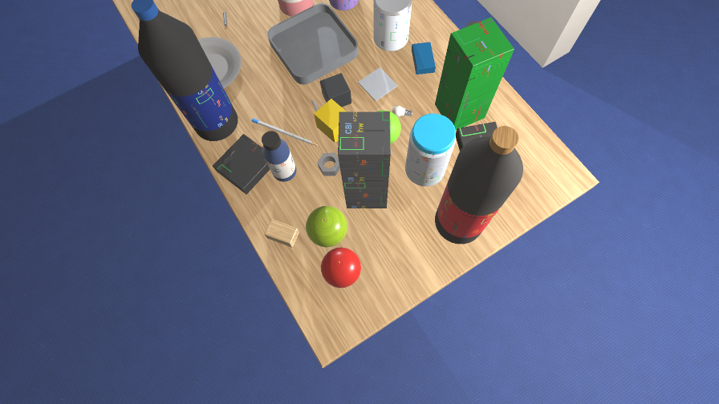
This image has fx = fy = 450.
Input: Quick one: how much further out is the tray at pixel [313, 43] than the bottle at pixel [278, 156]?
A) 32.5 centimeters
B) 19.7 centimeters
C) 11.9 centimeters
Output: B) 19.7 centimeters
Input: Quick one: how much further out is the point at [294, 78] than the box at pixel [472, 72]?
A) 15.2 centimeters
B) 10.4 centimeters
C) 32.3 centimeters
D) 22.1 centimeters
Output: D) 22.1 centimeters
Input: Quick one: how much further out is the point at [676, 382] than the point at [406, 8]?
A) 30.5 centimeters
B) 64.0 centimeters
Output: B) 64.0 centimeters
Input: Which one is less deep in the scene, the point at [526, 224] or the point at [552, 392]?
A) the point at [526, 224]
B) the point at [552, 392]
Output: A) the point at [526, 224]
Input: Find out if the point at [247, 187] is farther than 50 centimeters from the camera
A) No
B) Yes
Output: B) Yes
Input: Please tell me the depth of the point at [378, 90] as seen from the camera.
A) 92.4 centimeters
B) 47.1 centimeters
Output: A) 92.4 centimeters
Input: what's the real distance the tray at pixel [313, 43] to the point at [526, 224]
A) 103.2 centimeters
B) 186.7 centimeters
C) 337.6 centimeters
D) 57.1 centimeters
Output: D) 57.1 centimeters
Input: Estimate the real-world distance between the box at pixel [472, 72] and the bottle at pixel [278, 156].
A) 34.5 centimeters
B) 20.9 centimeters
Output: A) 34.5 centimeters
